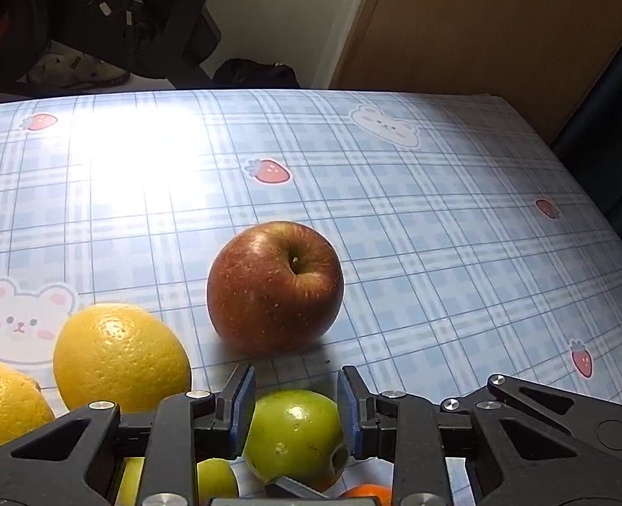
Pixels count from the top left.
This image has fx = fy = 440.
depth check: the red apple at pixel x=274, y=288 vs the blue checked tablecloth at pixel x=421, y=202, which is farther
blue checked tablecloth
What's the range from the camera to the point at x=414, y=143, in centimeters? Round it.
37
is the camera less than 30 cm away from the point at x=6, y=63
No.
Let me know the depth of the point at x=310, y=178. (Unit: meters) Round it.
0.30
